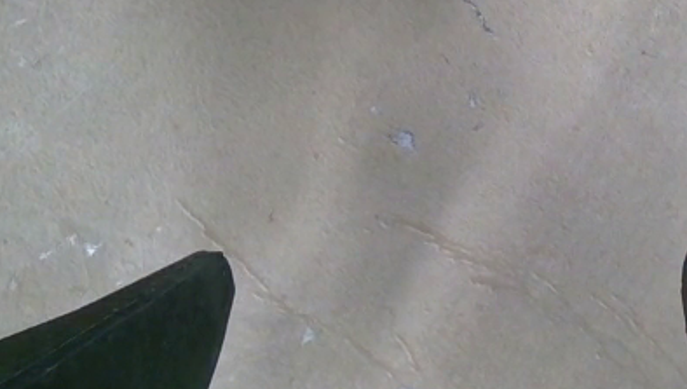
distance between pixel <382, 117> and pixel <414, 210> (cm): 2.9
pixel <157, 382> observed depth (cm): 12.5
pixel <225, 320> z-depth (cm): 15.3
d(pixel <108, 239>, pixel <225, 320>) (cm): 8.3
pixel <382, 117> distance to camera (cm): 21.7
